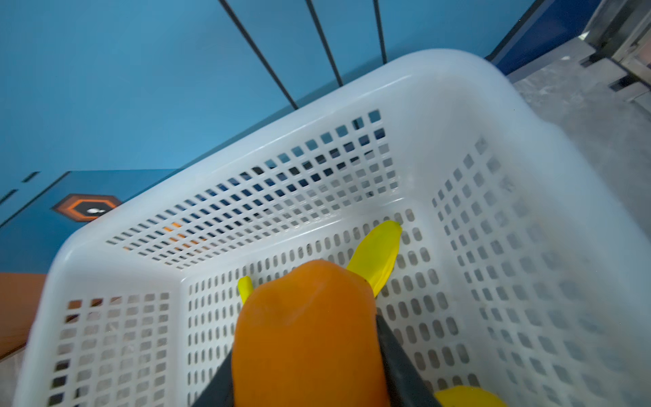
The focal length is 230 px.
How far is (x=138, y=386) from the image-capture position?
20.7cm

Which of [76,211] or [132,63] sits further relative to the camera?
[76,211]

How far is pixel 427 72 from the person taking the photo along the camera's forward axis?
117mm

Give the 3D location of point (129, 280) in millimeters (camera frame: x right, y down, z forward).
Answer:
(-188, 78, 228)

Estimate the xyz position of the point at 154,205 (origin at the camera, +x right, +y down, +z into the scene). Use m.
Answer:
(-0.126, 0.006, 0.176)

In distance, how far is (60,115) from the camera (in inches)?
5.03

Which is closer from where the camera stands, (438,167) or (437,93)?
(437,93)

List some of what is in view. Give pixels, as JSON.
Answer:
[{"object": "held orange", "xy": [306, 334]}]

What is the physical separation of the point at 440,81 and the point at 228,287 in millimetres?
244

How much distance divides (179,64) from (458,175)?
0.165 metres

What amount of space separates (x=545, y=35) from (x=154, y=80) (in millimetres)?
306

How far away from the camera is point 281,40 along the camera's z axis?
0.133 meters

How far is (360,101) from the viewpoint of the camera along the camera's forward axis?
13.4 centimetres

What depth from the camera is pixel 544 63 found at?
0.201 metres

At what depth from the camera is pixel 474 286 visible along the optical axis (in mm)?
143

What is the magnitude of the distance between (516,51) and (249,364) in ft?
0.954

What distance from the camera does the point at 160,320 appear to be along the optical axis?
0.785 ft
